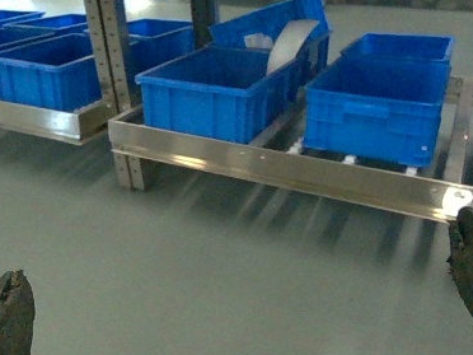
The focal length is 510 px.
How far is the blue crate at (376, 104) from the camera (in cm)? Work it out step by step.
Real size ≈ 31.9 cm
Edges: (307, 92), (441, 117)
Size in the image = √((441 - 307)² + (117 - 92)²) = 136 px
Depth = focal length × real size / size in the image = 510 × 31.9 / 136 = 119.6 cm
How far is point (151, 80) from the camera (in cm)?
141.6
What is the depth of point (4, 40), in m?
2.340
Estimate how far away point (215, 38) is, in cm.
189.5
